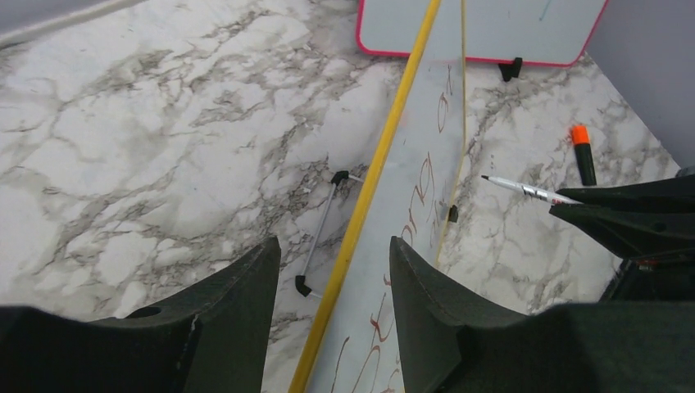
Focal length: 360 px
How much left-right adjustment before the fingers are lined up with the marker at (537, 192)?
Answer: right by 183 mm
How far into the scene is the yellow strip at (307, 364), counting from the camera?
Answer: 152 mm
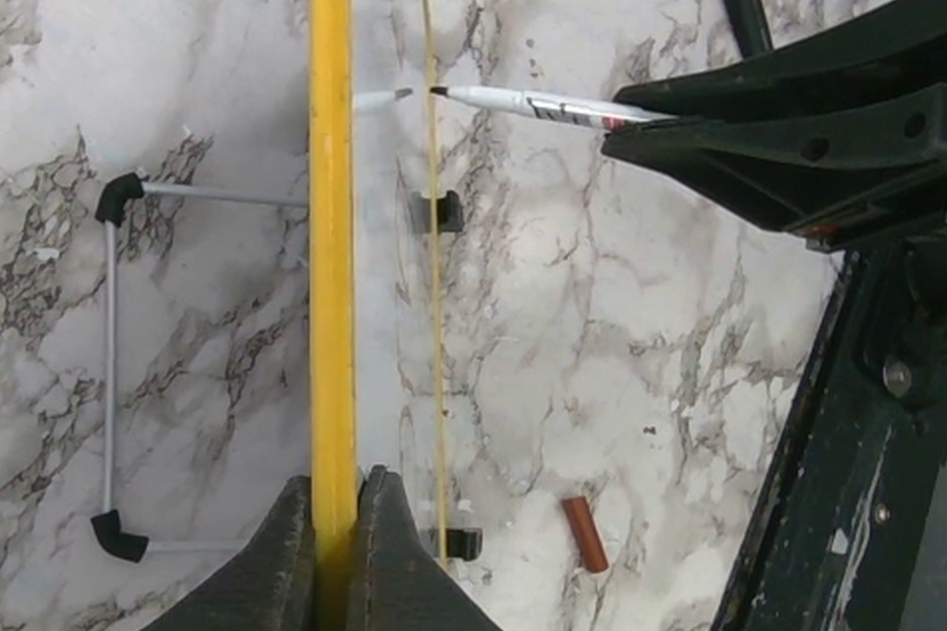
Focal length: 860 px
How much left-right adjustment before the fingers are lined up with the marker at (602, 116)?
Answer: right by 92 mm
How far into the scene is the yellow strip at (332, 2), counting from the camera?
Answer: 125 mm
